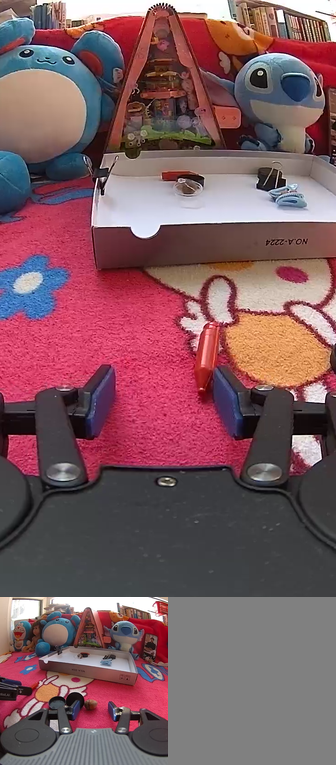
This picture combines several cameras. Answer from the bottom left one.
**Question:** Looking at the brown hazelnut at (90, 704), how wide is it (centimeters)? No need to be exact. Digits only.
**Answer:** 2

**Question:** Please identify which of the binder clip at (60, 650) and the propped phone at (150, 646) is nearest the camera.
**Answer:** binder clip

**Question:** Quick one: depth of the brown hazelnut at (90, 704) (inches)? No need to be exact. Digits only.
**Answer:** 6

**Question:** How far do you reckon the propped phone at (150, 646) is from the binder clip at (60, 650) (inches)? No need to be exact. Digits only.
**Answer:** 18

